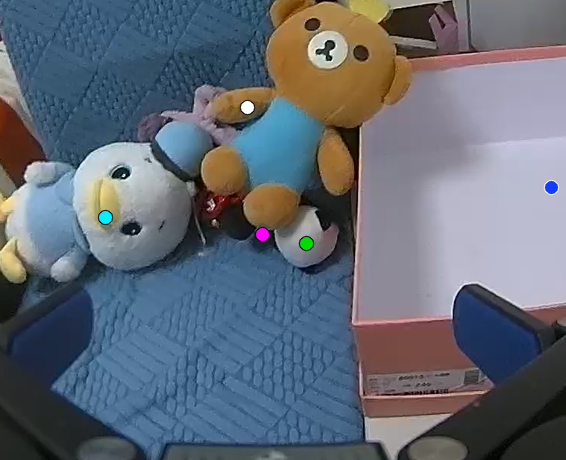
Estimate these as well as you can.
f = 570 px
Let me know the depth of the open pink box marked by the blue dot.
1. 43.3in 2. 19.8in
2
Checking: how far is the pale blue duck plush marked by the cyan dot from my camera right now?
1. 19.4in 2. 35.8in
1
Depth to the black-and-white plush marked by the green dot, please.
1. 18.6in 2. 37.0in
1
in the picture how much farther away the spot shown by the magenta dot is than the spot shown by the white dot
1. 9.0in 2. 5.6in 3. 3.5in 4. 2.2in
3
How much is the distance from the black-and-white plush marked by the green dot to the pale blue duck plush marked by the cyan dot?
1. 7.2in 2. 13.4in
1
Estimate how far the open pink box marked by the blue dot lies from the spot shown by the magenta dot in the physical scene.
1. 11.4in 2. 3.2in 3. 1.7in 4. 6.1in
1
